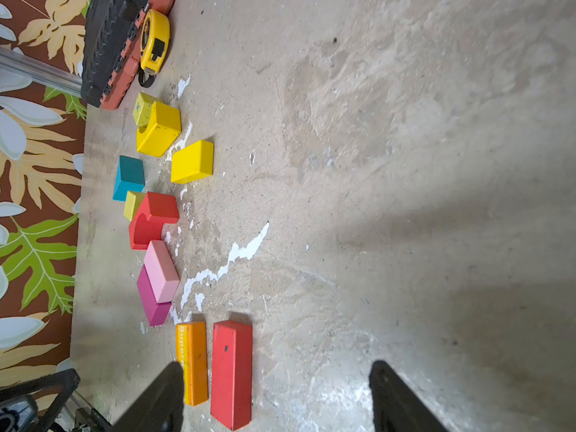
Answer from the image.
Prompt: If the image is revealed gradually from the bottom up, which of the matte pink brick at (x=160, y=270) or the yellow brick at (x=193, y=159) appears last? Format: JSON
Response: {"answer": "the yellow brick"}

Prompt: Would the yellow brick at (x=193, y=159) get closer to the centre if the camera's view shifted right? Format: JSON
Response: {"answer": "no"}

